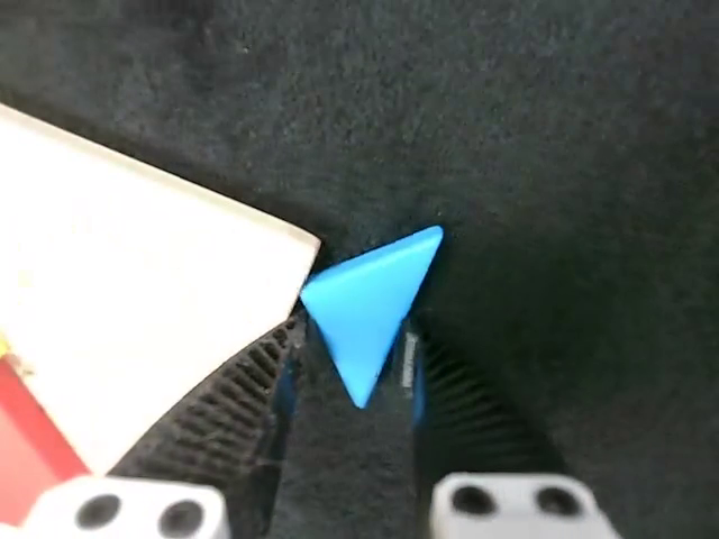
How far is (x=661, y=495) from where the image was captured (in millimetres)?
146

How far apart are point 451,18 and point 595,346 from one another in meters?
0.086

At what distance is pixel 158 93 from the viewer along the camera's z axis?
109mm

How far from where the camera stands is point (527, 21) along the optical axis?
10.4 cm

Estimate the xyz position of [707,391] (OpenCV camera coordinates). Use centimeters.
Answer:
(9.3, 3.4, 13.4)

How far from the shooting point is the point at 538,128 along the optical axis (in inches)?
4.37

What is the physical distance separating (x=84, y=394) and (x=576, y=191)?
0.131 meters

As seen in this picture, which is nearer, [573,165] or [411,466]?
[573,165]

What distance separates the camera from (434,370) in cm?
10.9

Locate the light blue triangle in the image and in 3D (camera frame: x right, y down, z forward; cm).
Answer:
(371, 293), at (0.4, 0.7, 11.6)

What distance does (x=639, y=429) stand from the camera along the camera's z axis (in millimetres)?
138

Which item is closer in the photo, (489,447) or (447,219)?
(489,447)

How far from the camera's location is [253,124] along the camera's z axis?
4.37 inches

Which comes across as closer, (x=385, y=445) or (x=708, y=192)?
(x=708, y=192)

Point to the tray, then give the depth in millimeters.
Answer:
[135, 259], 119 millimeters

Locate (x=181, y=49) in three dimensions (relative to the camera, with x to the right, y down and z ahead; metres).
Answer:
(-0.035, -0.044, 0.106)

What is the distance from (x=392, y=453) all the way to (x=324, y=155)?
0.274ft

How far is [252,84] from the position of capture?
0.108 metres

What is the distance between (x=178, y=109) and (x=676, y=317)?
0.418 ft
